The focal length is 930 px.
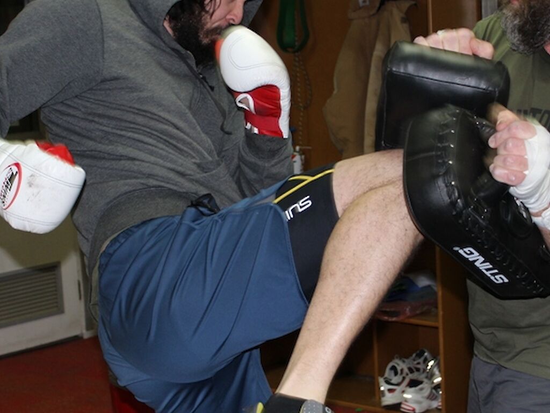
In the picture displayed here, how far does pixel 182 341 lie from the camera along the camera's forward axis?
164 cm

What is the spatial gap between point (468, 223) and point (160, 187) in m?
0.73

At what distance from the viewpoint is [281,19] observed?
4438mm

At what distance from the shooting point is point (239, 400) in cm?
204

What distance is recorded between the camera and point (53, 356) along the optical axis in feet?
16.8

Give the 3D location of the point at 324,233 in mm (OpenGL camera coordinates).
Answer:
(88, -48, -1655)

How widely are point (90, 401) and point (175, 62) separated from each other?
8.69 ft

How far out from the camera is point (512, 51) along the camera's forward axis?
2260 mm

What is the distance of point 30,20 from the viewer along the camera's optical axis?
192 cm

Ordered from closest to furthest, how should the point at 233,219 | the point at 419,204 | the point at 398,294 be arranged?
the point at 419,204 → the point at 233,219 → the point at 398,294

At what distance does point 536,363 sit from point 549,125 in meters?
0.54

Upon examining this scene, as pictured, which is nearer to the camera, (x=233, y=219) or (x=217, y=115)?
(x=233, y=219)

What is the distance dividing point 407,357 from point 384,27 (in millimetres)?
1539

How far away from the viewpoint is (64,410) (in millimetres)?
4231

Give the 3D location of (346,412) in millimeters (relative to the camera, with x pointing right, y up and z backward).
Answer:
(317, -908, -4106)

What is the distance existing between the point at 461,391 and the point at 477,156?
260cm

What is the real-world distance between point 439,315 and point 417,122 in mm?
2351

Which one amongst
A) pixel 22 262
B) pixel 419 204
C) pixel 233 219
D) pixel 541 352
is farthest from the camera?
pixel 22 262

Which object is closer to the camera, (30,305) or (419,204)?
(419,204)

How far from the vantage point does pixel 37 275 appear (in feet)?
17.2

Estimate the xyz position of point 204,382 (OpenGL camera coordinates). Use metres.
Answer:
(-0.14, -0.36, -1.91)

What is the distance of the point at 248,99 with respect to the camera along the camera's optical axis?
2061 millimetres

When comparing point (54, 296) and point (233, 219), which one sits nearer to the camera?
point (233, 219)
